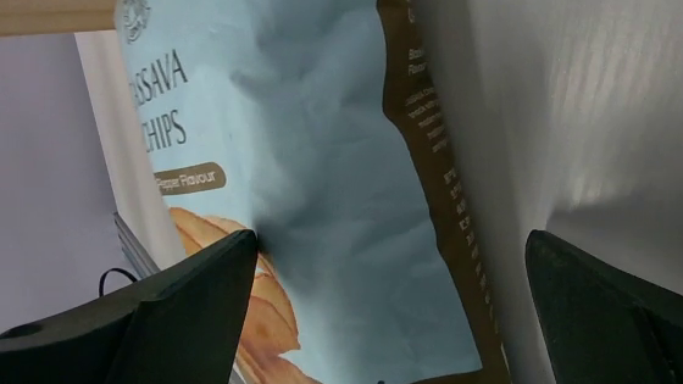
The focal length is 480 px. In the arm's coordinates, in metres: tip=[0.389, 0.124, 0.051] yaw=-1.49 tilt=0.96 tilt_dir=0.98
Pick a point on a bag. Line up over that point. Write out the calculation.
Bag: at (283, 92)
Spot straight below the gripper: (389, 238)
Gap right in the image: about -0.012 m
Gap up in the image: about 0.047 m
Image right, in the arm's axes = (cos(yaw), sin(yaw)) = (cos(-1.49), sin(-1.49)) = (0.081, -0.997)
Image up, in the arm's axes = (-sin(yaw), cos(yaw)) = (0.997, 0.081)
Move = gap right * image right + gap up * image up = -0.012 * (0.081, -0.997) + 0.047 * (0.997, 0.081) = (0.046, 0.016) m
New position = tip + move = (0.389, 0.124) + (0.046, 0.016) = (0.435, 0.140) m
Distance to move = sqrt(0.046^2 + 0.016^2) = 0.049 m
Lined up before the move (within 0.02 m)? 0.049 >= 0.02, so no
